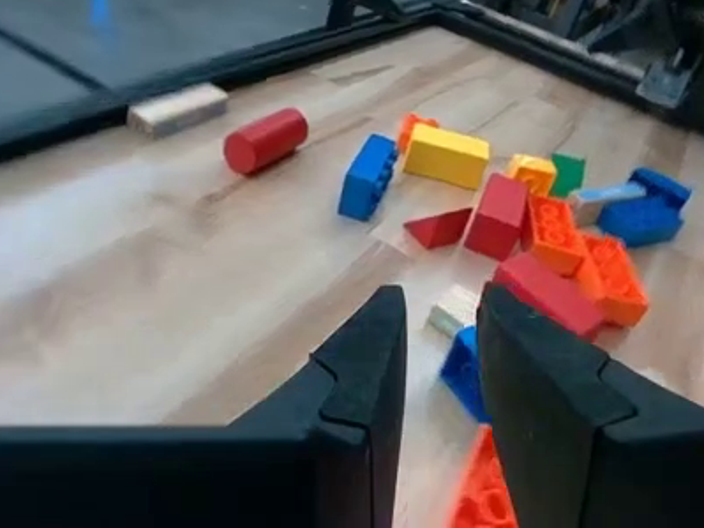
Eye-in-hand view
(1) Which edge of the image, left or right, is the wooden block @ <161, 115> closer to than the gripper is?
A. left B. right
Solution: A
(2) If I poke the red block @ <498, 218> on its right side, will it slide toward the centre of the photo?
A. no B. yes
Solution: B
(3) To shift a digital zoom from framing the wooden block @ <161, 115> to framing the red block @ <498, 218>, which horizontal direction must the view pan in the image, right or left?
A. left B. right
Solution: B
